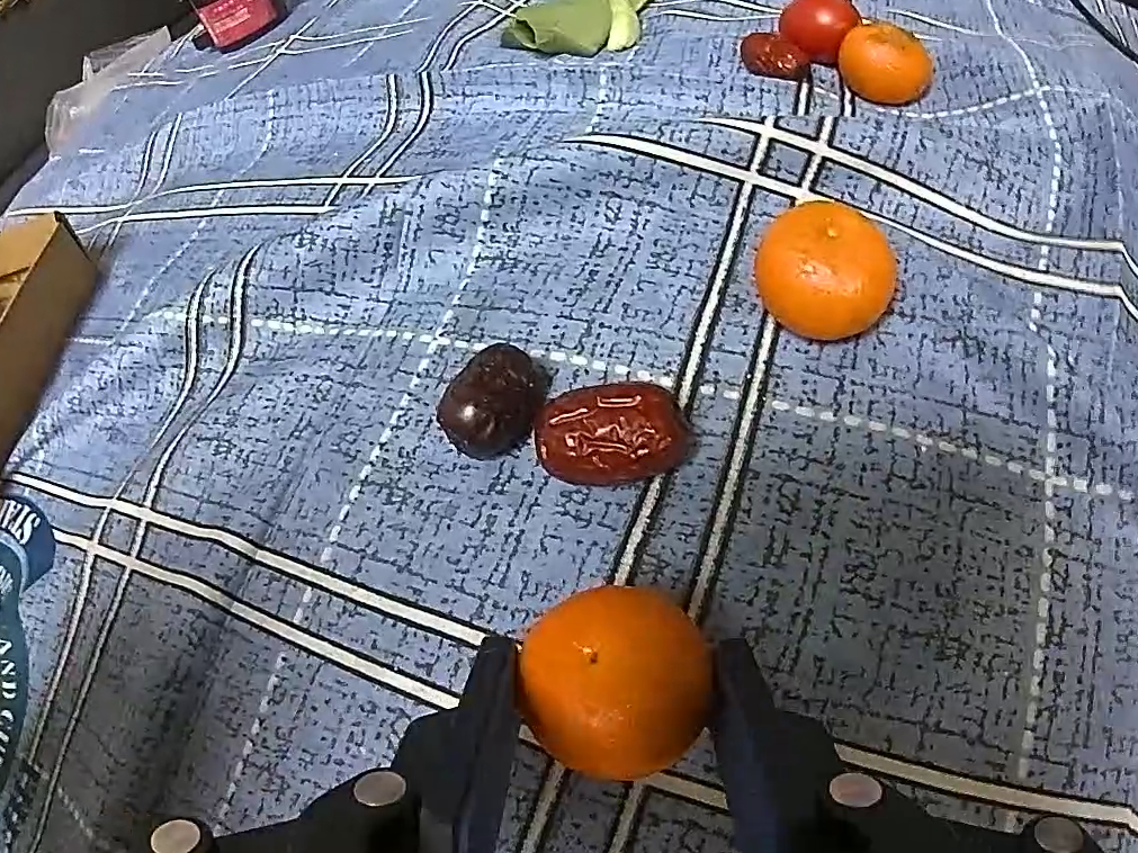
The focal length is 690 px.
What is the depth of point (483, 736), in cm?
9.2
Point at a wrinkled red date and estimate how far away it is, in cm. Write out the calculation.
Position in the image: (614, 433)
Edges: (535, 447), (689, 422)
Size in pixels = sqrt((689 - 535)^2 + (447 - 422)^2) = 156 px
True size ≈ 3.2 cm
Distance = focal length * true size / size in pixels = 690 * 3.2 / 156 = 14.2 cm
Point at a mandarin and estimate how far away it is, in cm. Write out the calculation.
Position in the image: (616, 681)
Edges: (519, 683), (714, 683)
Size in pixels = 714 - 519 = 195 px
True size ≈ 3.2 cm
Distance = focal length * true size / size in pixels = 690 * 3.2 / 195 = 11.3 cm
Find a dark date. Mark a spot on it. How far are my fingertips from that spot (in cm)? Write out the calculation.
Where the fingertips would meet: pixel (613, 667), depth ≈ 12.9 cm
Dark date: pixel (492, 400), depth ≈ 14.9 cm
Ahead = object depth - fingertip depth = 14.9 - 12.9 = 2.0 cm
Right of the fingertips ≈ -2.6 cm
Down from the fingertips ≈ -5.3 cm
Distance = sqrt(ahead^2 + right^2 + down^2) = sqrt(2.0^2 + (-2.6)^2 + (-5.3)^2) = 6.2 cm
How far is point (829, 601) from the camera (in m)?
0.129
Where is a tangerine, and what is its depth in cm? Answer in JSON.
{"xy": [824, 270], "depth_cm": 14.2}
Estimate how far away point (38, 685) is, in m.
0.148
